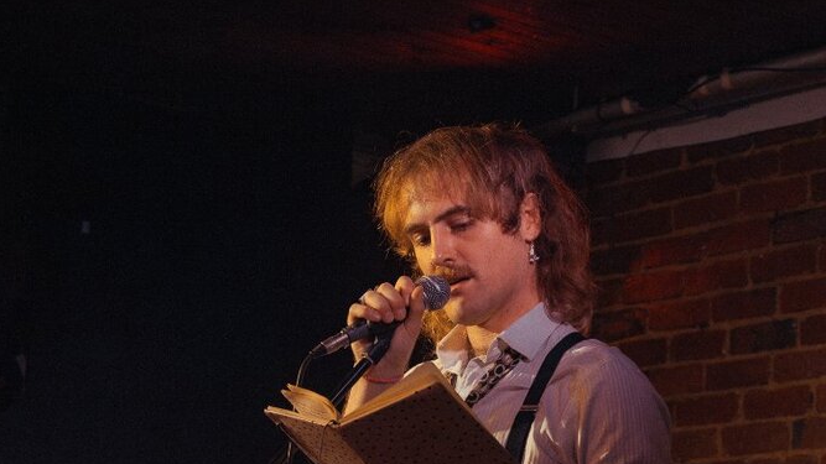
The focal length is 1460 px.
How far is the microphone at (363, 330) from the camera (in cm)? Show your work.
Edge pixels: (311, 351), (450, 293)
Actual span parallel to the image plane ≈ 23.4 cm
Apparent span = √((450 - 311)² + (351 - 293)²) = 151 px
Depth = focal length × actual span / apparent span = 1460 × 23.4 / 151 = 226.3 cm
